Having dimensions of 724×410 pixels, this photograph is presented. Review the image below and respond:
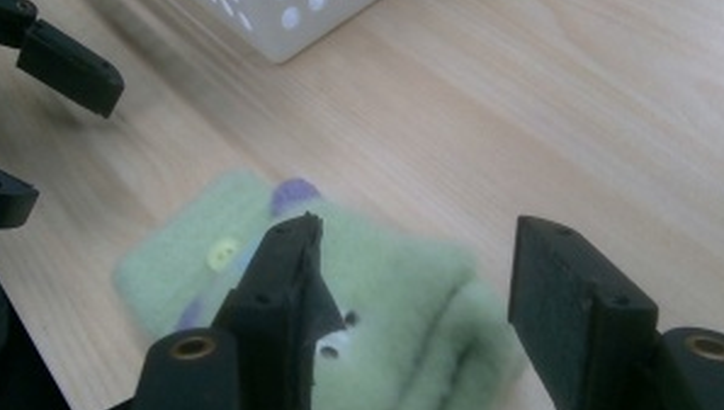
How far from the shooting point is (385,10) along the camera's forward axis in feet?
0.845

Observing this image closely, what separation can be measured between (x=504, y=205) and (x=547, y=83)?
0.063 metres

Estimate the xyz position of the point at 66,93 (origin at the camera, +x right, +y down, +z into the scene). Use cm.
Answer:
(-12.8, -4.8, 23.0)

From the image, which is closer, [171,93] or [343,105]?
[343,105]

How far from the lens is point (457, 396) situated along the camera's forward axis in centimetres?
14.6

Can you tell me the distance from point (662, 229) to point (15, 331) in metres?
0.305

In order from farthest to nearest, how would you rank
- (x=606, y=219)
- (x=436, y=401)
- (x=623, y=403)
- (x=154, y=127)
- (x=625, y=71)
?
(x=154, y=127) → (x=625, y=71) → (x=606, y=219) → (x=436, y=401) → (x=623, y=403)

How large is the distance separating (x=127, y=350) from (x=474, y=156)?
0.146 metres

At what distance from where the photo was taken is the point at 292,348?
7.4cm

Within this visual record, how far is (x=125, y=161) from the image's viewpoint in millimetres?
232

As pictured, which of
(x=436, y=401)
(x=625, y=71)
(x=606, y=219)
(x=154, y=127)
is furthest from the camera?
(x=154, y=127)

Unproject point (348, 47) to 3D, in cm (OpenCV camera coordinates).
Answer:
(-0.6, -7.3, 24.8)

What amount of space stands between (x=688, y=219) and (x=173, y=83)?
8.82 inches

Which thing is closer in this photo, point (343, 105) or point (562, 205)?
point (562, 205)

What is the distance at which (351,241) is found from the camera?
0.596 feet

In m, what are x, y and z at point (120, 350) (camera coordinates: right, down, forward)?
(-0.085, 0.052, 0.185)

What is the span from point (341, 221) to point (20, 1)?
15.7cm

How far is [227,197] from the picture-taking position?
20.9cm

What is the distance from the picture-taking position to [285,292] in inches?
2.94

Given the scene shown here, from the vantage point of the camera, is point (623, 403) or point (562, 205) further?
point (562, 205)

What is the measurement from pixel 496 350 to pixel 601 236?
0.059 metres

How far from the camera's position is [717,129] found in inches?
7.73

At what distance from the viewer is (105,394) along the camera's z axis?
177 mm
